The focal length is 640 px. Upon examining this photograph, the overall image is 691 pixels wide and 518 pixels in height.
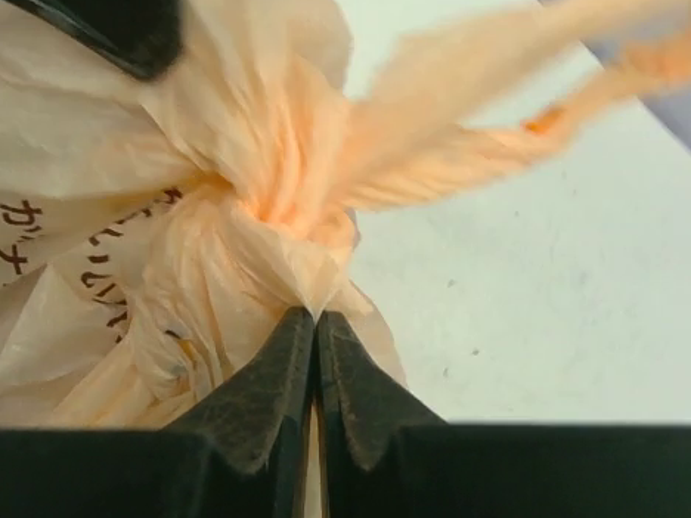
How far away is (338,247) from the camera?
15.4cm

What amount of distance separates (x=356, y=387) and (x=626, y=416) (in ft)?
1.445

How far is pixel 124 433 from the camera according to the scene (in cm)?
3.3

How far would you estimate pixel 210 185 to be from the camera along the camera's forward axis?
0.152m

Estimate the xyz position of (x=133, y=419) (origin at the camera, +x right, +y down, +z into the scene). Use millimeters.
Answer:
(-50, 38, 150)

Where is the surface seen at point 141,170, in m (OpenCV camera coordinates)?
(-0.048, -0.021, 0.148)

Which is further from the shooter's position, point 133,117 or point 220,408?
point 133,117

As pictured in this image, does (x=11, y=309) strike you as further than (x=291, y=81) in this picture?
Yes

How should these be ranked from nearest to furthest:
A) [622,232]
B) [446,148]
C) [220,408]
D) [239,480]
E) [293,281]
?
[239,480] < [220,408] < [293,281] < [446,148] < [622,232]

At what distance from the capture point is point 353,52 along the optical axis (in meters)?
0.438

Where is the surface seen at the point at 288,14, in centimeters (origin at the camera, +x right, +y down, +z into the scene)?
(-1.4, -5.9, 15.3)

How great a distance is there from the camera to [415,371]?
380mm

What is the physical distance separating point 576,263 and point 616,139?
0.537ft

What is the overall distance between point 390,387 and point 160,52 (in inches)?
3.63

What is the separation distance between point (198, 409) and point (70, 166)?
8.8 cm

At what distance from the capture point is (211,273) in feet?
0.464

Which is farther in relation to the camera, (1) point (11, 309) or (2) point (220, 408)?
(1) point (11, 309)

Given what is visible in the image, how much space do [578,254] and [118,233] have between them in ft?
1.376

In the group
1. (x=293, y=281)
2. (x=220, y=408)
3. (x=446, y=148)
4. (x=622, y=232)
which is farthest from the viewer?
(x=622, y=232)

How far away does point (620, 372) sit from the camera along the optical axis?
487 millimetres

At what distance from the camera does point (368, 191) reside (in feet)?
0.526

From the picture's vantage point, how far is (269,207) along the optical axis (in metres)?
0.146

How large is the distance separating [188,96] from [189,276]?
4.1cm
